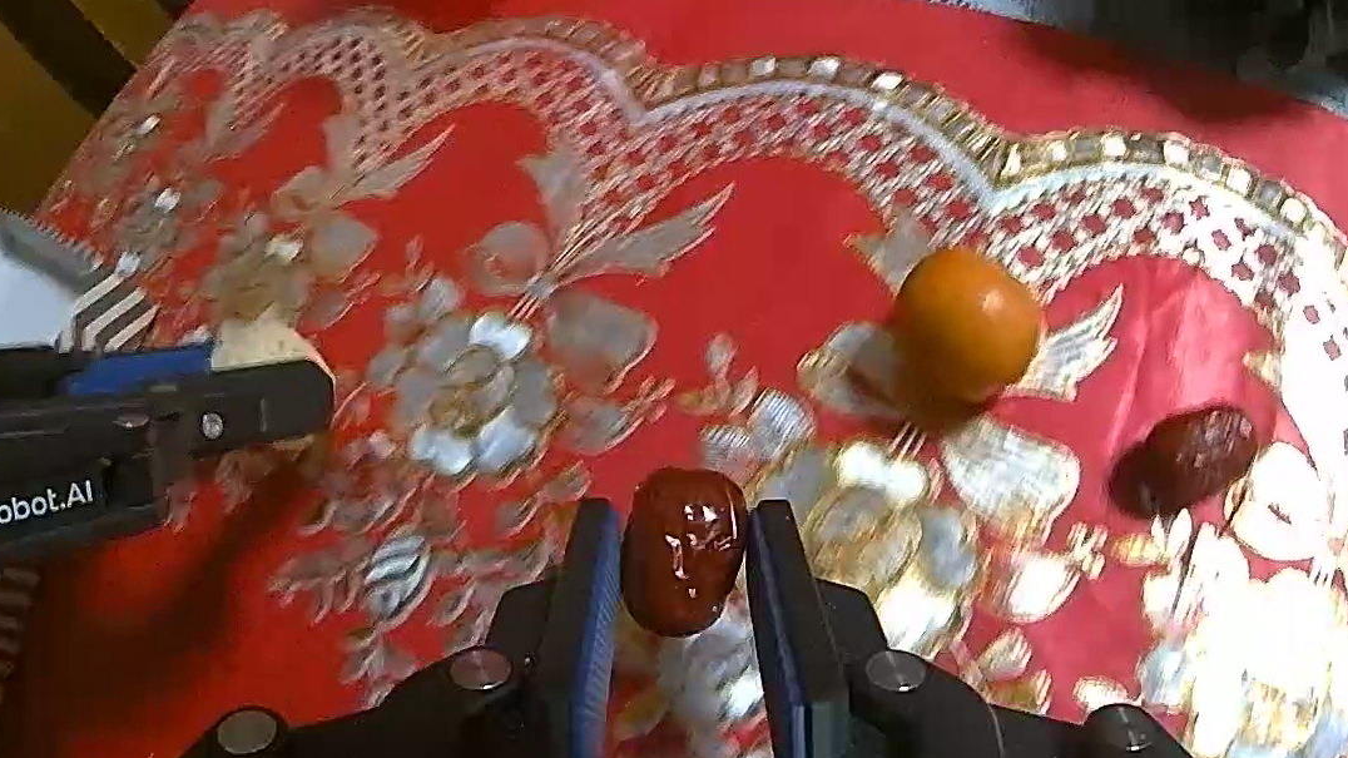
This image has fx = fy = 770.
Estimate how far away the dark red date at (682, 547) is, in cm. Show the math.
Real size ≈ 2.7 cm
Endpoints: (677, 635), (687, 470)
Apparent size = √((687 - 677)² + (635 - 470)²) = 165 px
Distance = focal length · real size / apparent size = 770 · 2.7 / 165 = 12.6 cm
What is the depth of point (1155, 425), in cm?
14.0
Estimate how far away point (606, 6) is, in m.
0.264
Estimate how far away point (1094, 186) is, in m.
0.180
